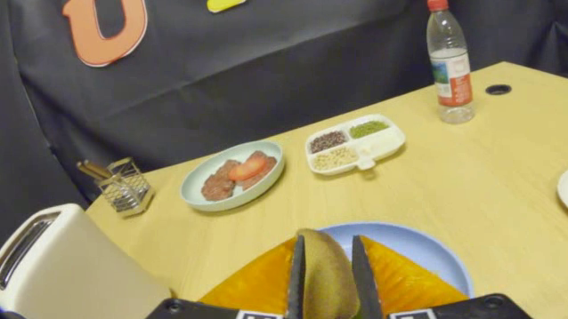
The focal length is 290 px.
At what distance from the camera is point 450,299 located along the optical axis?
78mm

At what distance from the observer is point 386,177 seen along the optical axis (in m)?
0.38

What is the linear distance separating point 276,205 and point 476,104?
1.433ft

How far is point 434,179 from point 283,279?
286mm

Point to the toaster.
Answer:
[69, 284]

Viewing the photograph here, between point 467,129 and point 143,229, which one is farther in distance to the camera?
point 143,229

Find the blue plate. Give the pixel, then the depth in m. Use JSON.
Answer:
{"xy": [422, 244], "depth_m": 0.221}

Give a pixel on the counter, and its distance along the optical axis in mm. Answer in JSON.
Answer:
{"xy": [497, 195], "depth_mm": 246}

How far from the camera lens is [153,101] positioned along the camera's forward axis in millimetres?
746

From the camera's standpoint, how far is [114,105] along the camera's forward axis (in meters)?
0.75

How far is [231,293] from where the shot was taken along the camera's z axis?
0.323 ft

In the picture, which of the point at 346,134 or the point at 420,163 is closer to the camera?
the point at 420,163

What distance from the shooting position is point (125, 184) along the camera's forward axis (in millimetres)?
492

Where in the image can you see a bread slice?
[328, 289]

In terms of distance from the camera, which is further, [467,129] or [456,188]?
[467,129]

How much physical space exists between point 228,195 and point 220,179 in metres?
0.06

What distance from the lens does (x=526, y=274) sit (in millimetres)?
149

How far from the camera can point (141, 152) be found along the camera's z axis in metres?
0.81

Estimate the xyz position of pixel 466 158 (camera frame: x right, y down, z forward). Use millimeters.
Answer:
(244, 8, 332)

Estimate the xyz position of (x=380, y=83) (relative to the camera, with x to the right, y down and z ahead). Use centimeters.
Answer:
(26.5, -24.0, 73.3)

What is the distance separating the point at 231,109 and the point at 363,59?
1.290 ft
